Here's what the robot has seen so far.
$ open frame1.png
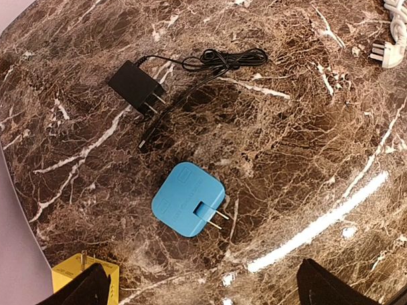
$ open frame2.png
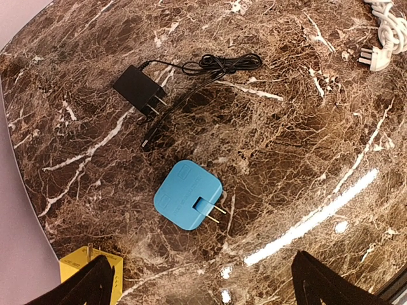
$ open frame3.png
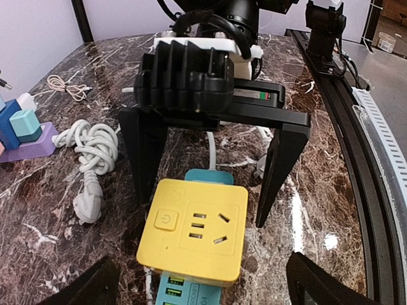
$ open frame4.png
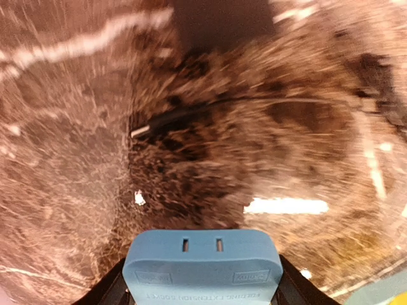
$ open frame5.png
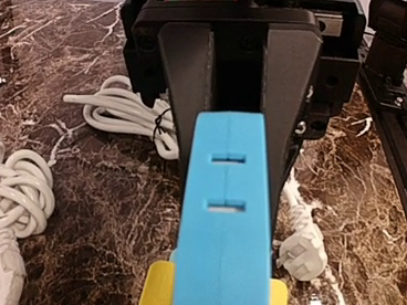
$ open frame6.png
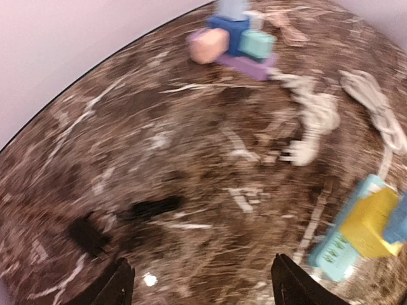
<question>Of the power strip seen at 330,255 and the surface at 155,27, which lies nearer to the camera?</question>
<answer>the power strip seen at 330,255</answer>
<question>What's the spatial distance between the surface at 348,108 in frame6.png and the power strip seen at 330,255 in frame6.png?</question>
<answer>10.1 in</answer>
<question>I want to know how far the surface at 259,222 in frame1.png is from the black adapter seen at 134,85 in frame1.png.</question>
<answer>7.5 in</answer>
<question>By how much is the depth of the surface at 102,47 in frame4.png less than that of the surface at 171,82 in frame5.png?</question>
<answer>1.7 in</answer>
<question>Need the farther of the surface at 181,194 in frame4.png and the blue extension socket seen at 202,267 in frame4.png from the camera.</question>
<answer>the surface at 181,194 in frame4.png</answer>
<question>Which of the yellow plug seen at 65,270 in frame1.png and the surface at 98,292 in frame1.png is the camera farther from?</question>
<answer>the yellow plug seen at 65,270 in frame1.png</answer>
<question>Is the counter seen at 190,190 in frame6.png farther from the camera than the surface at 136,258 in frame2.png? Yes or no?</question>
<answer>yes</answer>
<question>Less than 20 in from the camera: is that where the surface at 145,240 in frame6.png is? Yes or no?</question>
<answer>yes</answer>
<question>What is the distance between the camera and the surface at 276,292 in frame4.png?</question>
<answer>3.1 in</answer>
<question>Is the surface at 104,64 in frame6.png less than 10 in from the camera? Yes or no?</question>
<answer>no</answer>
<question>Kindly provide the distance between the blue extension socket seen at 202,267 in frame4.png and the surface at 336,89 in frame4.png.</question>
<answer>3.9 in</answer>
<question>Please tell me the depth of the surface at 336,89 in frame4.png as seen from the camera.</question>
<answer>3.5 in</answer>
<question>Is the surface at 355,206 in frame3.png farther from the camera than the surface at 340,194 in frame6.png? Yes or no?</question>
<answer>no</answer>
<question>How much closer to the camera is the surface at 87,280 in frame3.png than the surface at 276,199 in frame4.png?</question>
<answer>1.8 in</answer>
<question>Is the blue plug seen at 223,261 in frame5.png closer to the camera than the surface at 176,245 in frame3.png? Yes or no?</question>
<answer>yes</answer>
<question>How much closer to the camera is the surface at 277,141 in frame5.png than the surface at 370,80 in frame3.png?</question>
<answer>10.6 in</answer>
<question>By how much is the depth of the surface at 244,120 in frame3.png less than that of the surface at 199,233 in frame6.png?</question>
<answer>5.0 in</answer>
